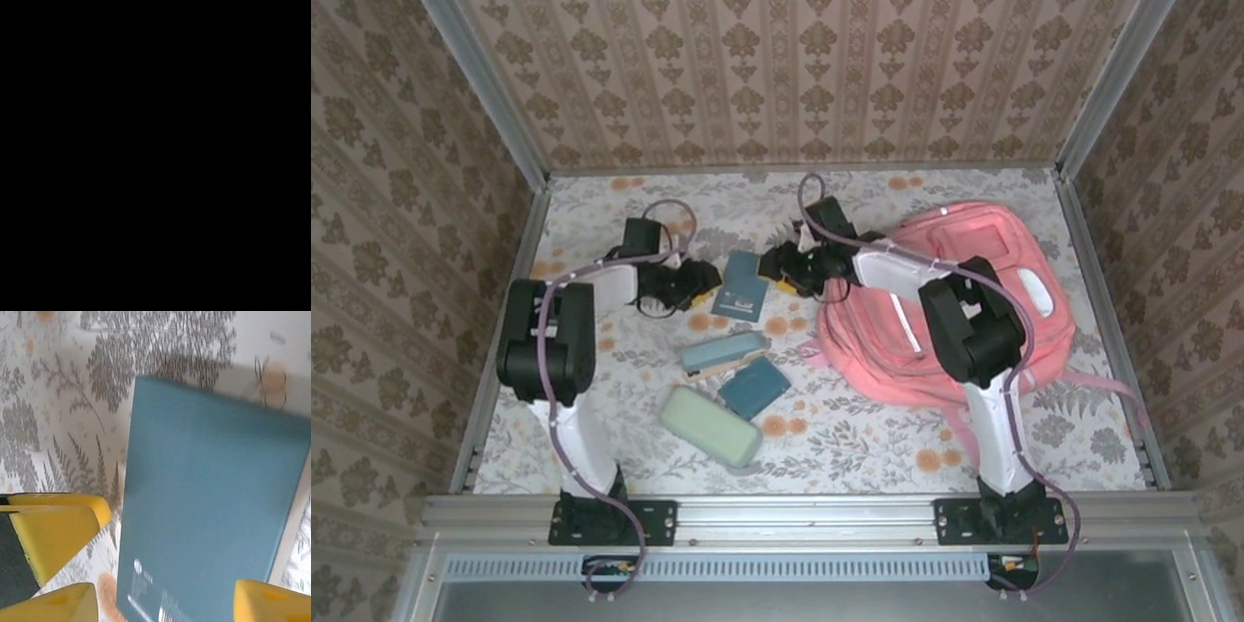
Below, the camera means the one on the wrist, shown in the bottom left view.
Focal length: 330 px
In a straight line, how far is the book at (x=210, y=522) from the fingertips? 51 millimeters.
